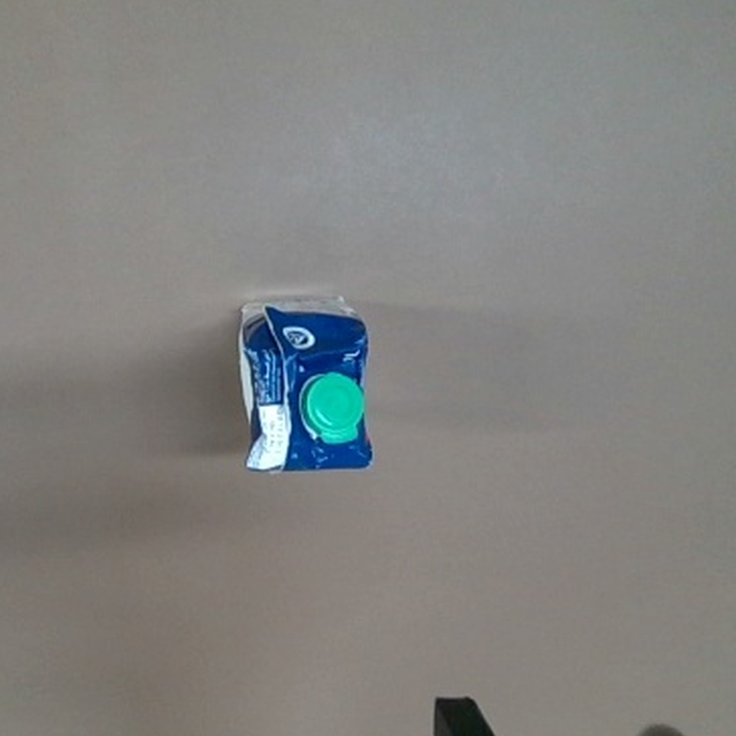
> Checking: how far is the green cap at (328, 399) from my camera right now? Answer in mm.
Estimated at 395 mm.
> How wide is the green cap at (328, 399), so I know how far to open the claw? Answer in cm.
roughly 3.1 cm
